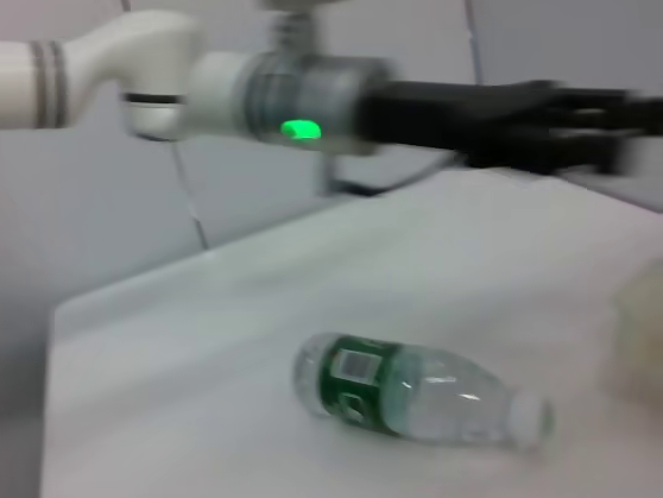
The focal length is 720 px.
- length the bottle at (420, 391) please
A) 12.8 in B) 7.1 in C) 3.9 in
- B) 7.1 in
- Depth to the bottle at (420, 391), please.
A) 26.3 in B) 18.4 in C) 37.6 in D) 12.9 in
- B) 18.4 in
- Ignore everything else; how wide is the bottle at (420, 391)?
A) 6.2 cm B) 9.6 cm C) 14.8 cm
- A) 6.2 cm
